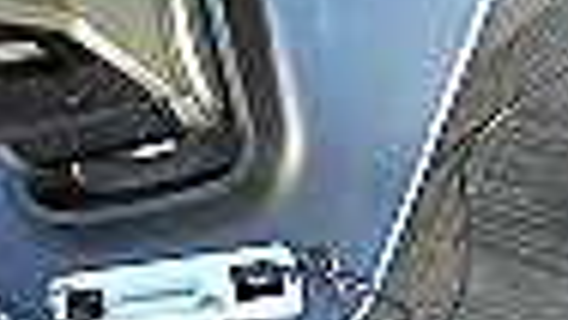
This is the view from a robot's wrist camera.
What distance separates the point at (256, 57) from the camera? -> Maybe 40.9 centimeters.
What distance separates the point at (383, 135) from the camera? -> Maybe 39.7 centimeters.
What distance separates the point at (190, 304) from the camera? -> Maybe 41.1 centimeters.
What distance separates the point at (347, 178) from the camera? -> Maybe 40.3 centimeters.
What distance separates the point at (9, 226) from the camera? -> Maybe 46.0 centimeters.
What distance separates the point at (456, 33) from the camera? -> Maybe 38.5 centimeters.
